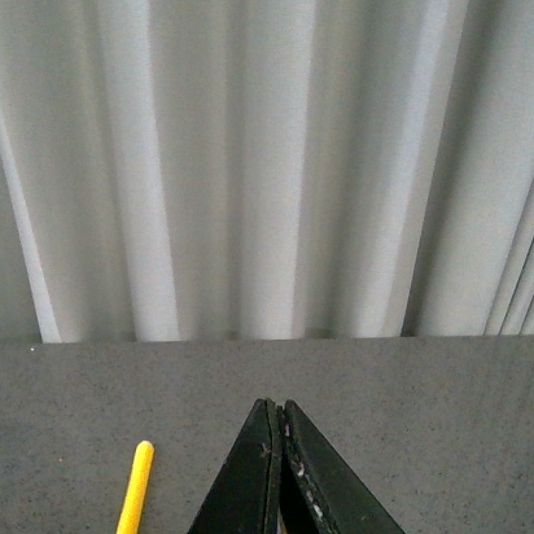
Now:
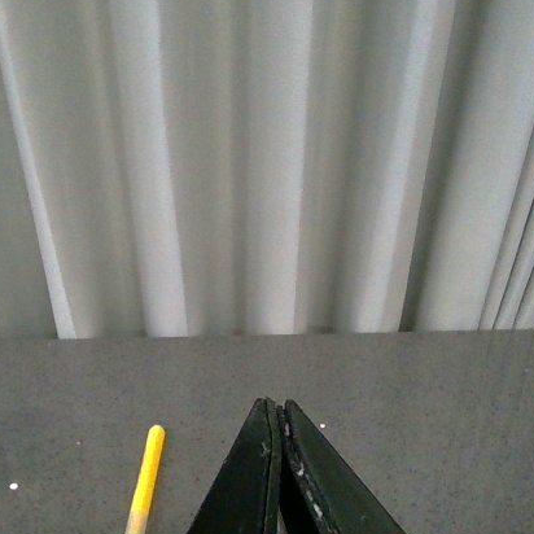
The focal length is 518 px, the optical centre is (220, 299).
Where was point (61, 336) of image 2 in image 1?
[45, 340]
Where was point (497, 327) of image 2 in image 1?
[503, 332]
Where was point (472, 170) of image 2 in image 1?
[482, 169]
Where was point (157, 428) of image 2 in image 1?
[146, 444]
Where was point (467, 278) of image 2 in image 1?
[473, 282]
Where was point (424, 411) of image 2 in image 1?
[429, 425]
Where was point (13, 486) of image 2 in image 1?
out of view
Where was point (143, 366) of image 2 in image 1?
[131, 373]
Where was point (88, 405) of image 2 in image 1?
[72, 416]
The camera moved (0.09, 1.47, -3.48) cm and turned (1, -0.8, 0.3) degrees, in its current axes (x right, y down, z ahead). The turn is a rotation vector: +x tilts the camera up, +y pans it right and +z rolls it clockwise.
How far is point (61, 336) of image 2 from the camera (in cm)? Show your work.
Same point in image 1: (45, 340)
Lens distortion: small
Without the rotation = (45, 340) rotated by (-1, 0.8, -0.3) degrees = (53, 350)
Parallax in y = 350 - 336 = 14 px
Pixels from centre = 350 - 299 = 51 px
Depth = (focal length * move down - pixels from centre * move ahead) / parallax = (518 * 1.47 - 51 * (-3.48)) / 14 = (761.46 - (-177.48)) / 14 = 938.94 / 14 = 67.1 cm
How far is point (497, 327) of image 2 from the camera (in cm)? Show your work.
Same point in image 1: (503, 332)
Lens distortion: small
Without the rotation = (503, 332) rotated by (-1, 0.8, -0.3) degrees = (513, 340)
Parallax in x = 513 - 497 = 16 px
Pixels from centre = 513 - 220 = 293 px
Depth = (focal length * move right - pixels from centre * move ahead) / parallax = (518 * 0.09 - 293 * (-3.48)) / 16 = (46.62 - (-1019.64)) / 16 = 1066.26 / 16 = 66.6 cm
